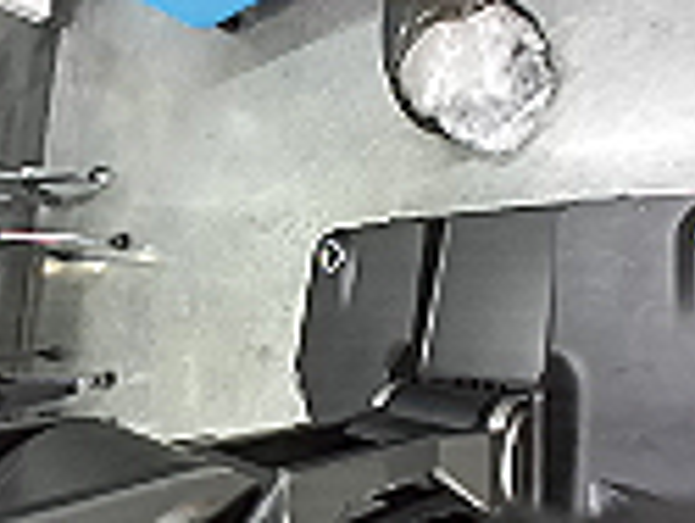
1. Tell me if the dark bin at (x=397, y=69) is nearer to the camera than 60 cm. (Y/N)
N.
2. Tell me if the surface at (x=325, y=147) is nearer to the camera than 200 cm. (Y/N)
Y.
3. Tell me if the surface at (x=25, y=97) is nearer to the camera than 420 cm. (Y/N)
Y.
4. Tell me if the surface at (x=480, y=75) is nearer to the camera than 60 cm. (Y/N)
N.
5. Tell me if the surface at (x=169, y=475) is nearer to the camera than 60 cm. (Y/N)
Y.
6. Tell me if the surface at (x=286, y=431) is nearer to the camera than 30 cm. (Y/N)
N.
